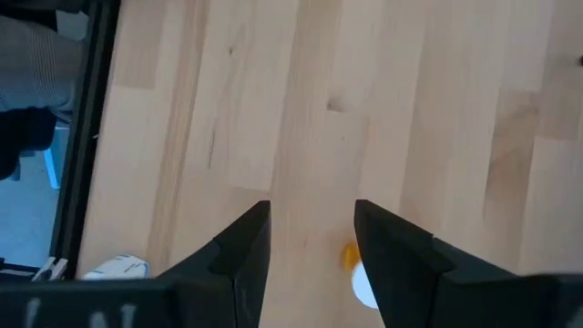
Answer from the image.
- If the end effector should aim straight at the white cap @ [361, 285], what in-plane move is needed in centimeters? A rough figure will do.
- Move 5 cm to the right and 13 cm down.
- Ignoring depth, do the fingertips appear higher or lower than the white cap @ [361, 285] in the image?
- The fingertips are higher in the image.
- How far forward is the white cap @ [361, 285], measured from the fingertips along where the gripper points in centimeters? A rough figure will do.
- Approximately 10 cm.
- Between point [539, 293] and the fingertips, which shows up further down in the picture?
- In the picture, point [539, 293] appears further down.
